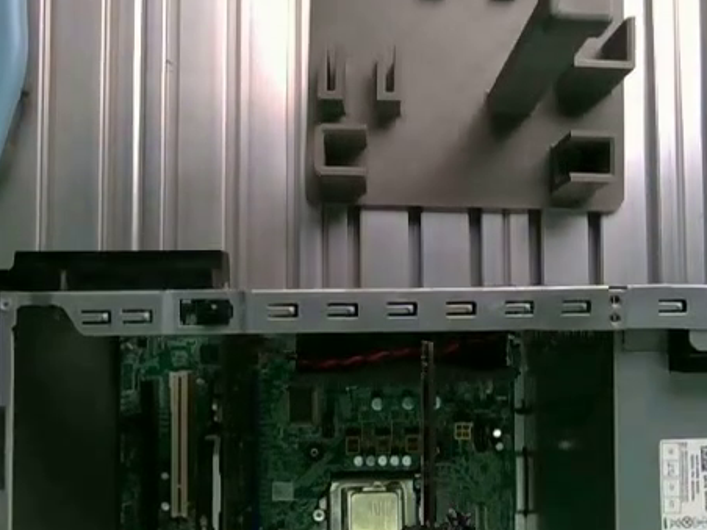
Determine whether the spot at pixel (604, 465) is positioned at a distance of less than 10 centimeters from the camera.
No.

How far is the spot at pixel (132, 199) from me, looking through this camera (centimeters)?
41.4 centimeters.

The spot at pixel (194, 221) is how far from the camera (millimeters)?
Somewhere near 411 millimeters.

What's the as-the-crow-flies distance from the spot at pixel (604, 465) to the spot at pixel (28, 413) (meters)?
~0.238 meters

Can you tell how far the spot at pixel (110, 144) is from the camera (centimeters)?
Approximately 41.8 centimeters.

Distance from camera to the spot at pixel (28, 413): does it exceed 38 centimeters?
No.

